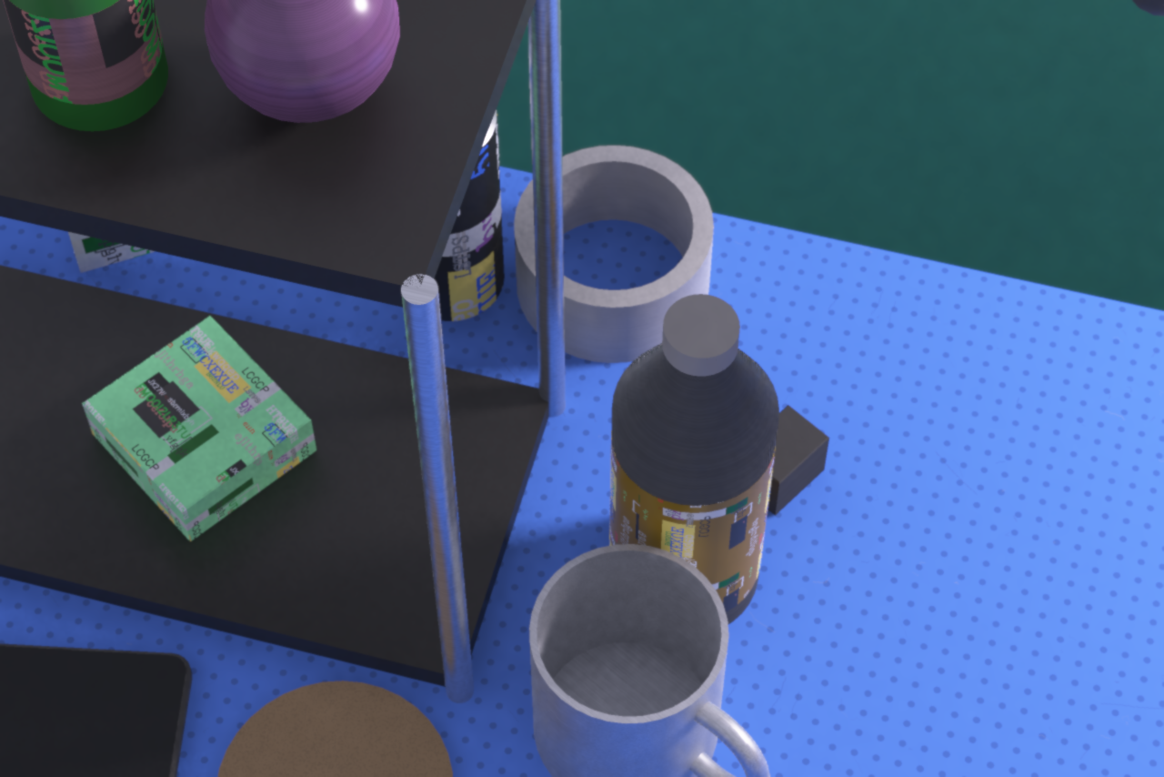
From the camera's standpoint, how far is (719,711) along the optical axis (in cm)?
100.1

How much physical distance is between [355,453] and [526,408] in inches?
3.27

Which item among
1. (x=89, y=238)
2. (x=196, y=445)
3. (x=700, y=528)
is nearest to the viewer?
(x=700, y=528)

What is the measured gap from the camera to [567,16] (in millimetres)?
1667

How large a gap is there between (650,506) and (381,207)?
226 millimetres

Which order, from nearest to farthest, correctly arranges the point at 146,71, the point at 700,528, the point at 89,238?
the point at 146,71, the point at 700,528, the point at 89,238

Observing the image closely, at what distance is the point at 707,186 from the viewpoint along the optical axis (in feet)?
5.853

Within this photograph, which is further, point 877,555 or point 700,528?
point 877,555

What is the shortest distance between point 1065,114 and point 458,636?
745 millimetres

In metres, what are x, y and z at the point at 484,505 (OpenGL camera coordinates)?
(-0.045, -0.054, -1.127)

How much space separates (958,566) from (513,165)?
2.546ft

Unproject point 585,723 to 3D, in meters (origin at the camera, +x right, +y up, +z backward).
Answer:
(0.001, -0.136, -0.996)

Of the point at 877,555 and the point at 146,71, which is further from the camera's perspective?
the point at 877,555

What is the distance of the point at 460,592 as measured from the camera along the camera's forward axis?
3.293ft

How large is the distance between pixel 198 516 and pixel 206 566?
2.3cm

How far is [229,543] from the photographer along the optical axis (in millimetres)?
1117

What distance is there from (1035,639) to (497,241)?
0.311 meters

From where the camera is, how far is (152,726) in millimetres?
1074

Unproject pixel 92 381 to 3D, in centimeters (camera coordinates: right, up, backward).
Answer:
(-23.2, 0.3, -116.3)

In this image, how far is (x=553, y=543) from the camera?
3.713 feet

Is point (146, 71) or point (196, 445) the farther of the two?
point (196, 445)

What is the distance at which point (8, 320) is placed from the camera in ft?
3.877

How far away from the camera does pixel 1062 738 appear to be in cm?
108.0
